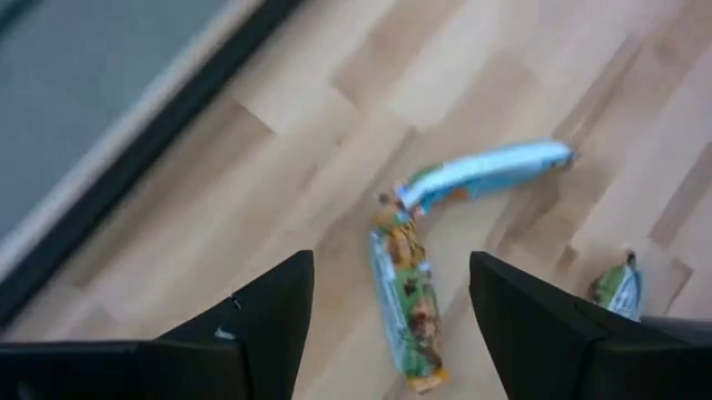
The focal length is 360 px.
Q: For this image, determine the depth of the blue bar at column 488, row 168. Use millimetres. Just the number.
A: 239
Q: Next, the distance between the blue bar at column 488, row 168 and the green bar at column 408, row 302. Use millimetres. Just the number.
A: 103
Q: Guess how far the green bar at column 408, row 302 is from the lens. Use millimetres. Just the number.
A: 237
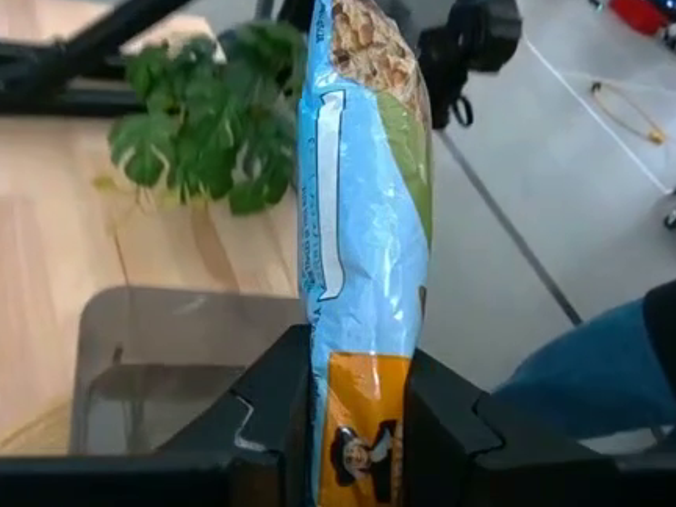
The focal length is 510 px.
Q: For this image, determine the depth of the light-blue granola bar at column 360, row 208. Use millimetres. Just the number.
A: 91
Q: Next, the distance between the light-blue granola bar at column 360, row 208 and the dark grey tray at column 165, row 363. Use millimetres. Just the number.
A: 275
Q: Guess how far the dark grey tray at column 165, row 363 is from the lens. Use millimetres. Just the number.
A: 326
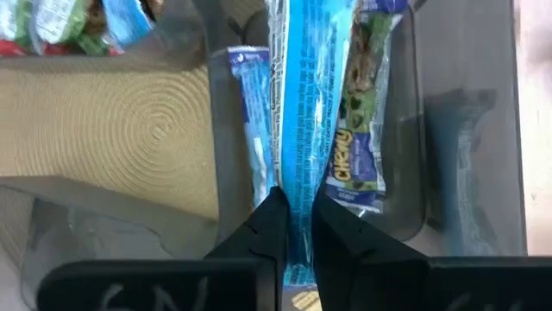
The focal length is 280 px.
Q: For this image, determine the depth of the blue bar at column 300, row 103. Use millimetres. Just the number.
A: 95
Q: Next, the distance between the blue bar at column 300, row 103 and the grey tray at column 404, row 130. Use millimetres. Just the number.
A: 124
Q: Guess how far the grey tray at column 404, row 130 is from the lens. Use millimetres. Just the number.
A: 190
